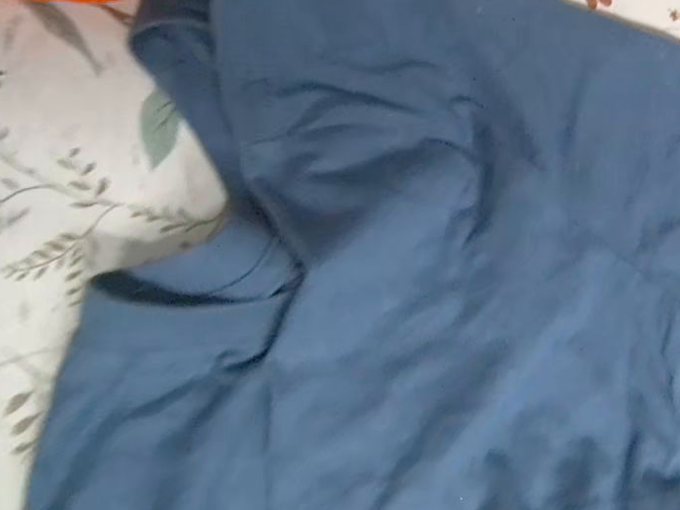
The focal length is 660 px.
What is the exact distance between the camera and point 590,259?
0.884 feet

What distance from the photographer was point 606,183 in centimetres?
27.3

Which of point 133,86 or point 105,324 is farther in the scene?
point 133,86

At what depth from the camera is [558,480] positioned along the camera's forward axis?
0.26 metres

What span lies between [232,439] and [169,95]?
0.12 m

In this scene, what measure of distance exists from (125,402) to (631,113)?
228 mm

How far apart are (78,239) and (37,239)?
1.3cm

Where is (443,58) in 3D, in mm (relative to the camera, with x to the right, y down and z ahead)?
(45, -78, 281)

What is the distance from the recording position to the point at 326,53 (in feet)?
0.90

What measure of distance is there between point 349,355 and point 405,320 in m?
0.03

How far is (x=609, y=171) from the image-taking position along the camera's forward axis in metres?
0.27

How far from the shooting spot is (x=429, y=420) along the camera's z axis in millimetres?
261

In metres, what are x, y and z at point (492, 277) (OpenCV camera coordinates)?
(0.064, 0.009, 0.269)

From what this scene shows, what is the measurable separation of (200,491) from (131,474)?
0.077 ft

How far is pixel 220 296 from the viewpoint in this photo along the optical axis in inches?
10.26

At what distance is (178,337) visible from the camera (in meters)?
0.25

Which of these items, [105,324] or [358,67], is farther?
[358,67]

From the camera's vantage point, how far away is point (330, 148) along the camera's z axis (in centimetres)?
27.4

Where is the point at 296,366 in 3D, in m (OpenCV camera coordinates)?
(-0.014, 0.039, 0.263)

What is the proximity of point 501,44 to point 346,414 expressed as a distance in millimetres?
158
